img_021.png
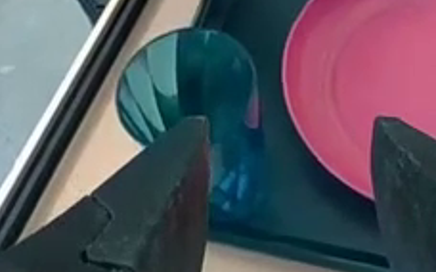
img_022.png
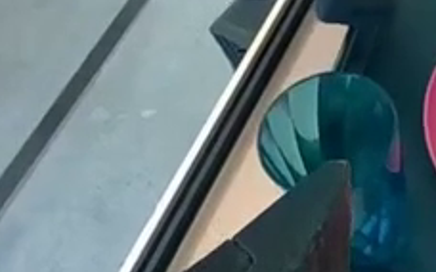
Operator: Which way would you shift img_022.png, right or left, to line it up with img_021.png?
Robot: left
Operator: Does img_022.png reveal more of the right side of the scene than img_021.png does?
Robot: no
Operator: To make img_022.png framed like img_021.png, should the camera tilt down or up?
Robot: down
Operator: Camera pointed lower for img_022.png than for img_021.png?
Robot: no
